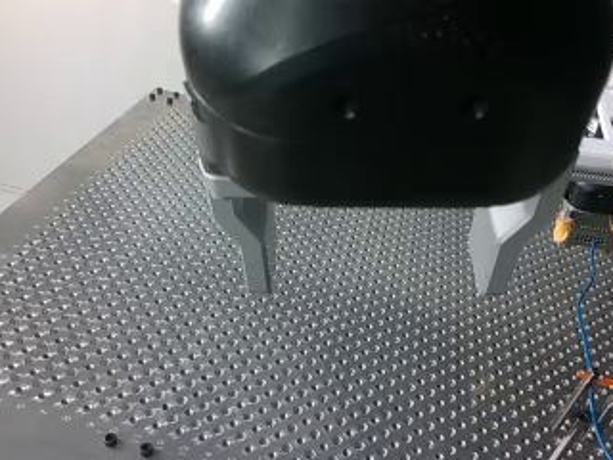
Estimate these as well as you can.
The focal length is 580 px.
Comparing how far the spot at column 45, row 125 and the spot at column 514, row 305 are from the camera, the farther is the spot at column 45, row 125.
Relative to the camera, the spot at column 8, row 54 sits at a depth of 159 cm.
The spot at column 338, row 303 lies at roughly 65 cm from the camera.
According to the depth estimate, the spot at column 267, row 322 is 61 cm from the camera.
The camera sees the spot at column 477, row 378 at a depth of 58 cm.
